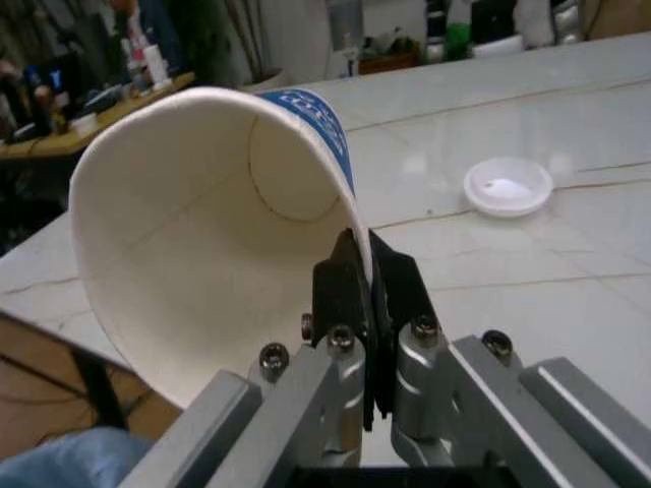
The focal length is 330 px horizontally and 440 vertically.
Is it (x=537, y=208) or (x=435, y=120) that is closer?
(x=537, y=208)

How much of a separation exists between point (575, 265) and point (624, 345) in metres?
0.074

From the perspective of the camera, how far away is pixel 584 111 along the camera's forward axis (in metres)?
0.494

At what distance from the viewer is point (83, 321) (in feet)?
1.440

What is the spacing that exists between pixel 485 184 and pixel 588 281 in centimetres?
16.2

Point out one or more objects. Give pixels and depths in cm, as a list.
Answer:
- white lid [508, 186]: 41.6 cm

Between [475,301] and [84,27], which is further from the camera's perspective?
[84,27]

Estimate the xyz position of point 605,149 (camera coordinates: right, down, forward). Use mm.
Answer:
(361, -89, 416)

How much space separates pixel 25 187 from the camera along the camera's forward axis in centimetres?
204.3

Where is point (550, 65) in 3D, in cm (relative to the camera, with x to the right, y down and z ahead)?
(45.3, -26.5, 64.8)

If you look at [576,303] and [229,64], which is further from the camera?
[229,64]

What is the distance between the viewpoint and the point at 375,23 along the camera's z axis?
2.351 meters

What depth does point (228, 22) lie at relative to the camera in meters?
2.850

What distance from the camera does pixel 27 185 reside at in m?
2.020

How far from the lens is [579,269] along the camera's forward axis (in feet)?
0.991

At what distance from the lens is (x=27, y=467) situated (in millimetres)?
266

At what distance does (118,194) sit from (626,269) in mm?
388

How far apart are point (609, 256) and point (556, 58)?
507 mm
